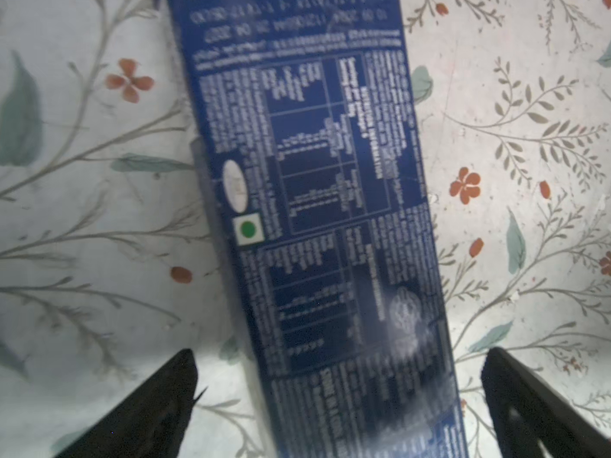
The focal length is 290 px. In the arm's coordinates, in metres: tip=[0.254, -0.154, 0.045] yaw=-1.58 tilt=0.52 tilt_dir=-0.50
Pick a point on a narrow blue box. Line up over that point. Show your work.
Narrow blue box: at (288, 29)
Spot straight below the gripper: (339, 362)
Error right in the picture ≈ -0.017 m
Error up in the picture ≈ 0.096 m
Picture right, in the arm's axes = (cos(yaw), sin(yaw)) = (cos(-1.58), sin(-1.58)) = (-0.009, -1.000)
Picture up, in the arm's axes = (-sin(yaw), cos(yaw)) = (1.000, -0.009)
Move = error right × picture right + error up × picture up = -0.017 × (-0.009, -1.000) + 0.096 × (1.000, -0.009) = (0.096, 0.016) m
New position = tip + move = (0.254, -0.154) + (0.096, 0.016) = (0.350, -0.138) m
Distance to move = √(0.096² + 0.016²) = 0.097 m
Lined up before moving (within 0.02 m)? 0.097 ≥ 0.02, so no
